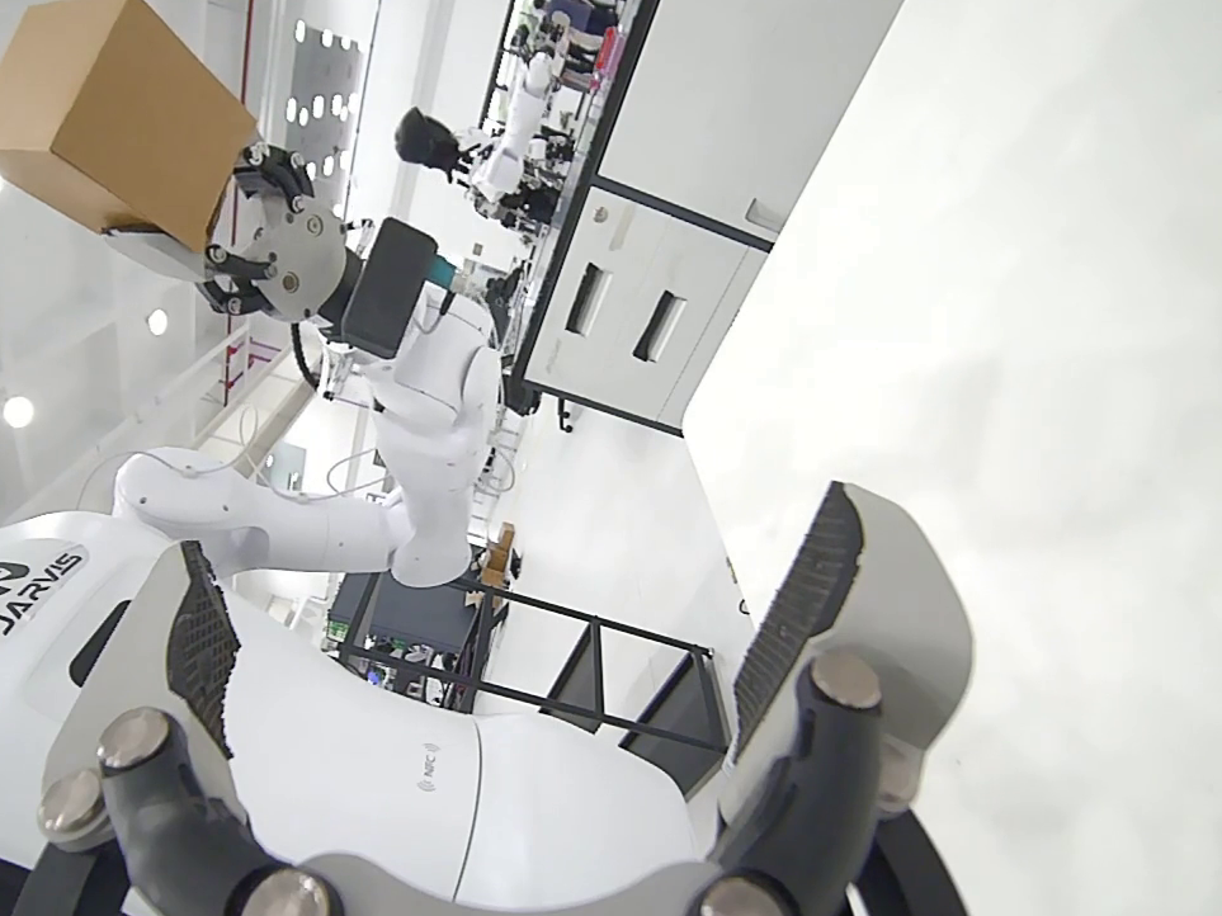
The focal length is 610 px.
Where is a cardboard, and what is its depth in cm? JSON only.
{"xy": [99, 113], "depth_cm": 24.9}
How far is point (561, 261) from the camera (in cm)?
100.4
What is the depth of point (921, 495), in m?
0.388
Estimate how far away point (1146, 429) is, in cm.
26.2
